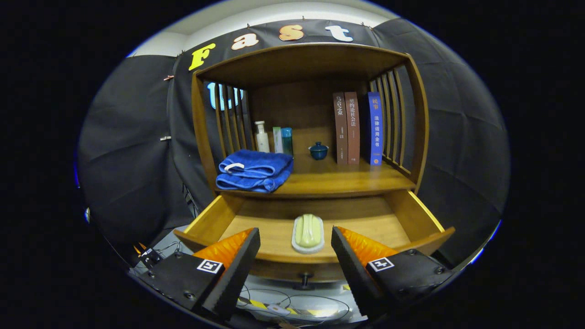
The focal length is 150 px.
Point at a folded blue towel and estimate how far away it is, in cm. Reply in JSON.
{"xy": [255, 170], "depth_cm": 36.5}
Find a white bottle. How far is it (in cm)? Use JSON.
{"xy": [262, 137], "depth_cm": 53.4}
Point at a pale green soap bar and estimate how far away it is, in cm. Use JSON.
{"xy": [308, 230], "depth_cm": 31.1}
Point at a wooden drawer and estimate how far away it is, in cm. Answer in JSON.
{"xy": [207, 221], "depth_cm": 29.1}
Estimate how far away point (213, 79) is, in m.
0.325
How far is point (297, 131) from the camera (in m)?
0.624
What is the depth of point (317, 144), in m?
0.536
